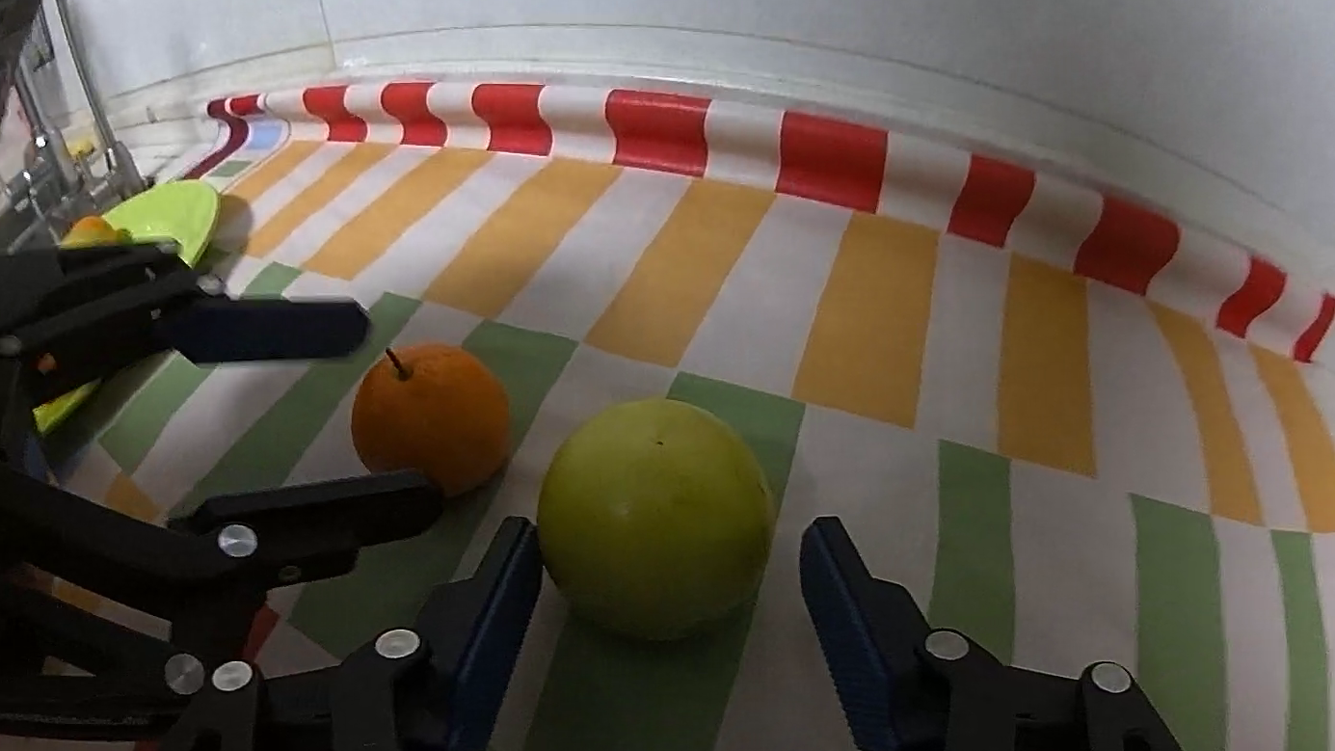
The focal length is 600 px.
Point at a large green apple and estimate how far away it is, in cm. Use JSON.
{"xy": [654, 499], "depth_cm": 9.9}
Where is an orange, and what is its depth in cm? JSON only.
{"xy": [429, 408], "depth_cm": 12.7}
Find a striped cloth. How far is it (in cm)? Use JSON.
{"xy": [1082, 473], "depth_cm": 14.5}
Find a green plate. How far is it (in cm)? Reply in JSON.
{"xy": [177, 212], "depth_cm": 24.4}
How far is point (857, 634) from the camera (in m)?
0.080
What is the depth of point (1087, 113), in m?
0.183
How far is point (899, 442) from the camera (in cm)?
15.6
